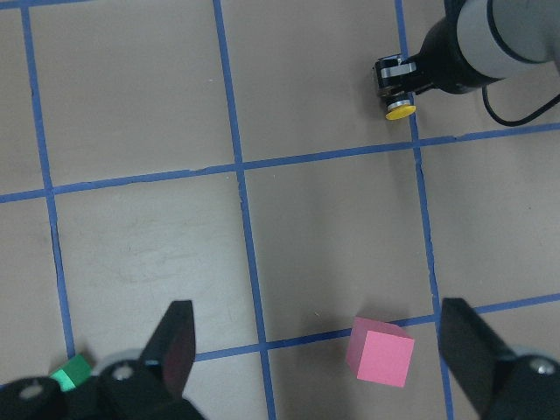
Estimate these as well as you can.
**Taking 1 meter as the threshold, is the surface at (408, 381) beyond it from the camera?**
no

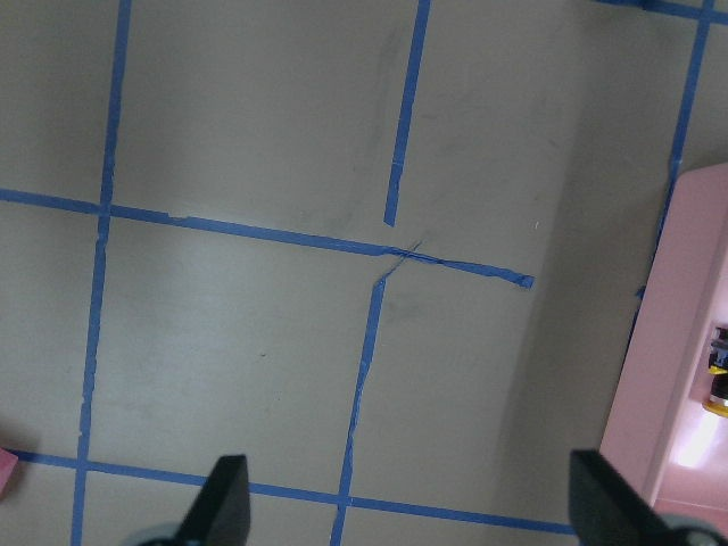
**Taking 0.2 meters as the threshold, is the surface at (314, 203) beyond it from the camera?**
yes

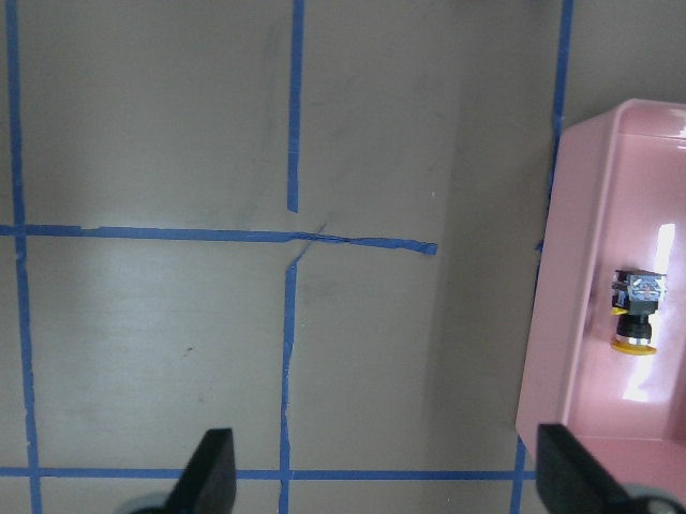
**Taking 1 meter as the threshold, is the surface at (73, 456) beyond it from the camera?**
no

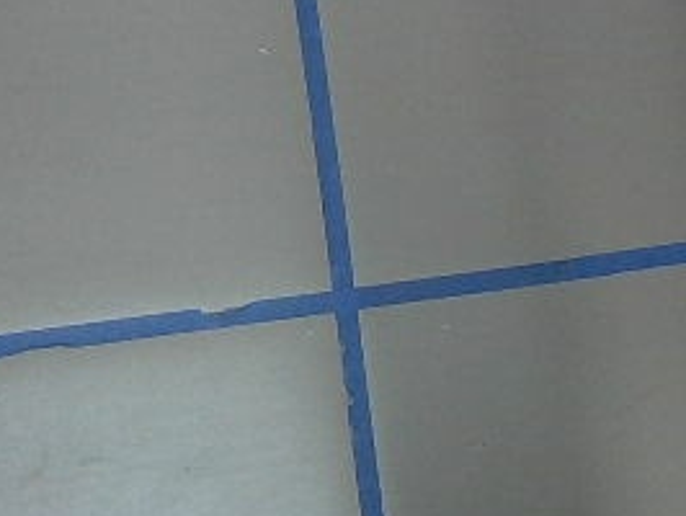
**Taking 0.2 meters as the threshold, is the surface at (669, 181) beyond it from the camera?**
yes

